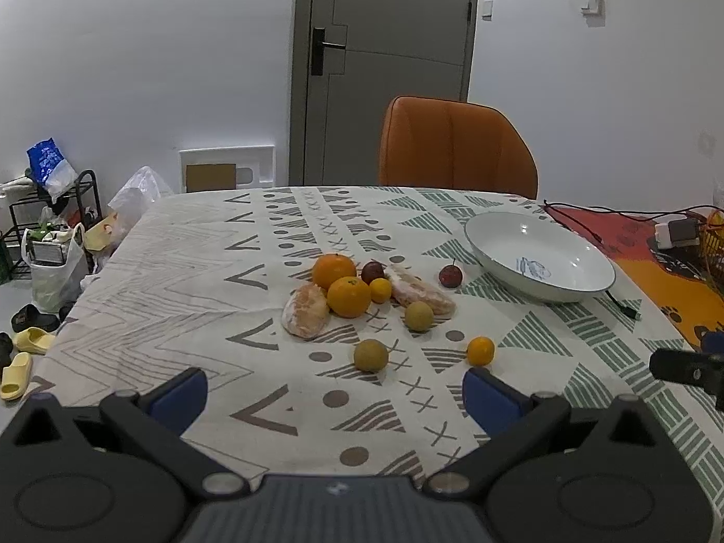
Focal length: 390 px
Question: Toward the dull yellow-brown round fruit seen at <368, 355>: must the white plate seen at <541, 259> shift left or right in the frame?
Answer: left

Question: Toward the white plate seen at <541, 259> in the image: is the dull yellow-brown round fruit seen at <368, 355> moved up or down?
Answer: up

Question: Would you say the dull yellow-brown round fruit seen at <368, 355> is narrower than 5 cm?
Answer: yes

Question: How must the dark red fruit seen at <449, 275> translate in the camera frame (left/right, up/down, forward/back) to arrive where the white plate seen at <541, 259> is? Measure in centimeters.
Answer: right by 16 cm, up by 2 cm and forward by 7 cm

